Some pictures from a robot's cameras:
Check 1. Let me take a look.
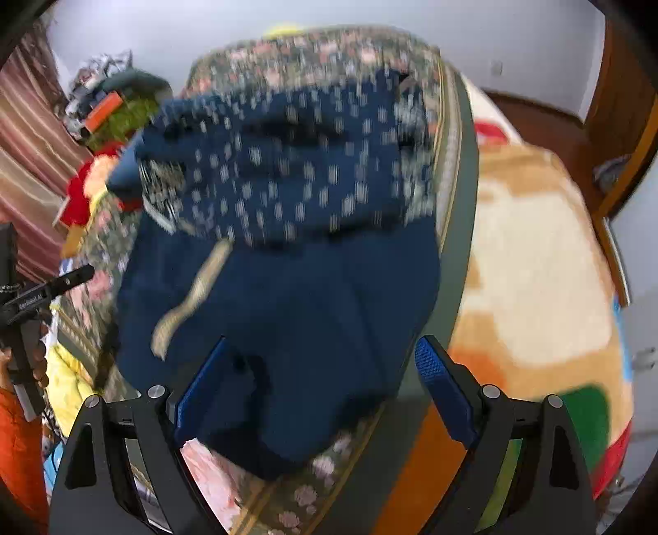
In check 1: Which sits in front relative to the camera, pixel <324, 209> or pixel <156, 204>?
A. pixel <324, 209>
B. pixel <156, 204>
A.
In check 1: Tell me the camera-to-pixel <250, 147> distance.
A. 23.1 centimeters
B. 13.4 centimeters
A.
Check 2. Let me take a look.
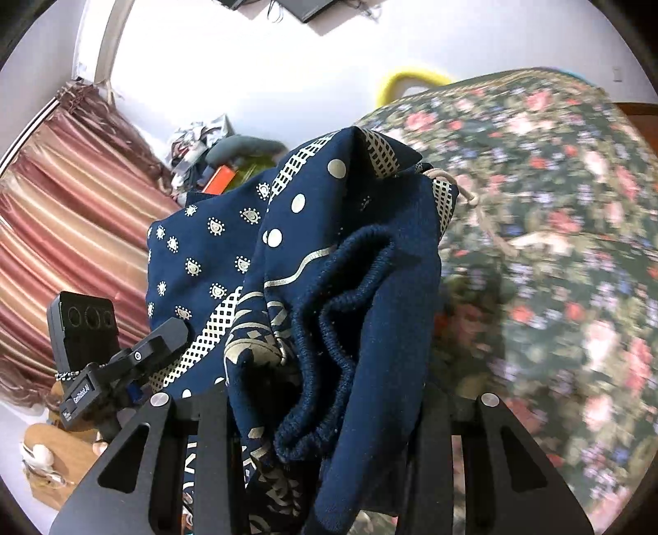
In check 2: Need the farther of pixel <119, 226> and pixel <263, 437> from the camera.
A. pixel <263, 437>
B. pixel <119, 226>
B.
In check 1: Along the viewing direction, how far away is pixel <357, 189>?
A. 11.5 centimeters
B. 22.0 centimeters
B.
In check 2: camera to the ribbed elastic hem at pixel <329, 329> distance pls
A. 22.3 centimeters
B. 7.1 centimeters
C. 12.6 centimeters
B.
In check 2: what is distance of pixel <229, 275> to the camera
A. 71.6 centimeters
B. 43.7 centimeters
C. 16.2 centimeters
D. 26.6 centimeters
C.
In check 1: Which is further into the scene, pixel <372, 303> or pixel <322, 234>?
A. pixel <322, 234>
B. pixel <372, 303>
A.
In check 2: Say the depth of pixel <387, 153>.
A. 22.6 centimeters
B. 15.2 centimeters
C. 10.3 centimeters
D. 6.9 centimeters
C.
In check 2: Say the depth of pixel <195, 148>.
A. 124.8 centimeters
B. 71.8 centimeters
A.
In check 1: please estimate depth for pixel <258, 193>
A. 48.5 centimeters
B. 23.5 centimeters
B.
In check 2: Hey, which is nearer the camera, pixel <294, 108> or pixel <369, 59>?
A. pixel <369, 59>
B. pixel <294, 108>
A.
